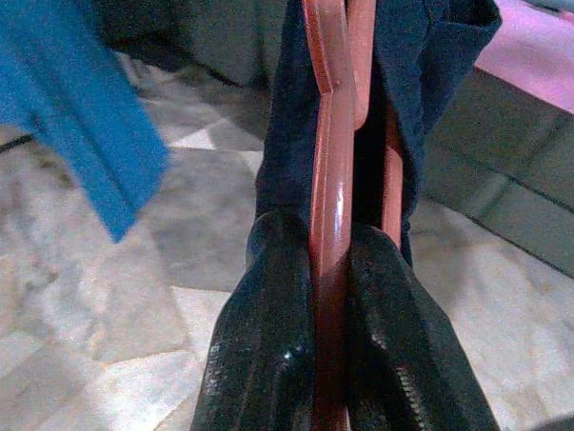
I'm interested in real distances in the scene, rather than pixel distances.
The straight-line distance between the point at column 410, row 276 and the point at column 175, row 286 is 81 cm.
The point at column 291, row 80 appears at a camera distance of 11 cm.
Of the bar at column 327, row 175 and the point at column 175, row 286, the one in front from the camera's view is the bar at column 327, row 175.
The vector from the point at column 291, row 80 to the bar at column 327, row 175 has a length of 5 cm.
Relative to the camera, the point at column 75, row 124 sits at a depth of 64 cm.
Between the point at column 219, row 261 and the point at column 410, row 276, the one more in the foreground is the point at column 410, row 276.
Between the point at column 388, row 261 and the point at column 486, row 225, the one closer to the camera is the point at column 388, row 261.
The straight-line distance between the point at column 75, row 124 and the point at column 219, row 261 is 39 cm.
